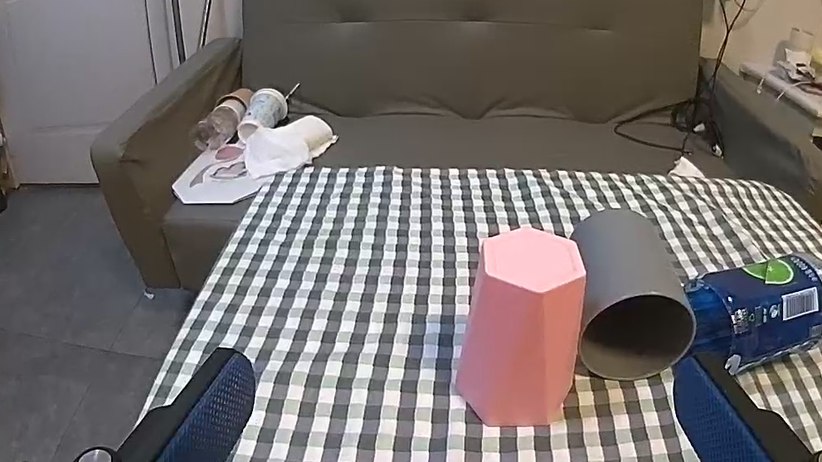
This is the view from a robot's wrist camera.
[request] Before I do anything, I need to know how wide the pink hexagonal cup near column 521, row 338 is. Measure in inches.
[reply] From the image, the width of the pink hexagonal cup near column 521, row 338 is estimated at 2 inches.
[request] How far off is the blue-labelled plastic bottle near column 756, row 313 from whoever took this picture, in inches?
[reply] The depth of the blue-labelled plastic bottle near column 756, row 313 is 10 inches.
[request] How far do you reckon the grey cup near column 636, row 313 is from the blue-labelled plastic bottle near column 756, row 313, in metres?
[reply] Straight-line distance, the grey cup near column 636, row 313 to the blue-labelled plastic bottle near column 756, row 313: 0.09 metres.
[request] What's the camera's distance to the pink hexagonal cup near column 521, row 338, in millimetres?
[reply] Seen from the camera, the pink hexagonal cup near column 521, row 338 lies at a depth of 234 millimetres.
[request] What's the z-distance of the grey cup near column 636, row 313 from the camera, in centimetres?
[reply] The distance from the camera to the grey cup near column 636, row 313 is 33 centimetres.
